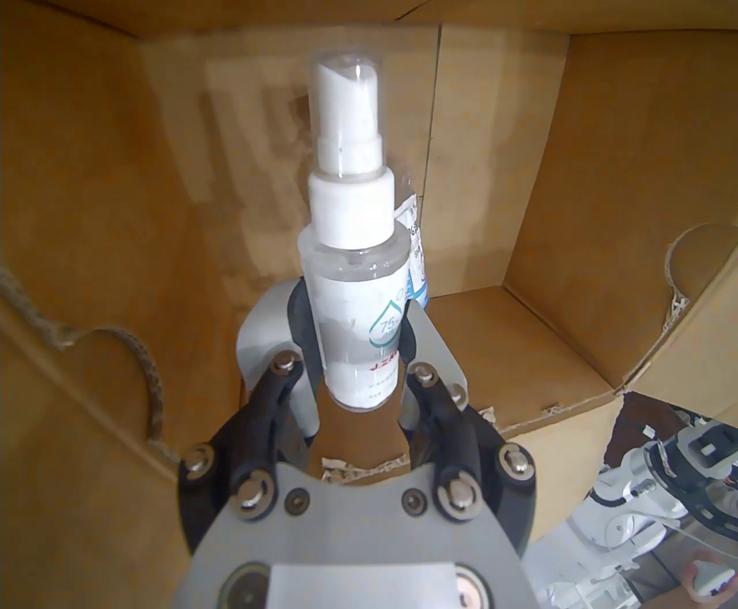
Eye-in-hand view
Between the spot at (241, 291) and the spot at (359, 451), the one that lies farther from the camera is the spot at (241, 291).
Between the spot at (455, 309) and the spot at (277, 328), the one that lies farther from the camera is the spot at (455, 309).
Between the spot at (355, 250) and the spot at (519, 117), the one that lies farther from the camera is the spot at (519, 117).
A string stretched from the spot at (359, 451) to the spot at (277, 328) would measure 4.6 inches.
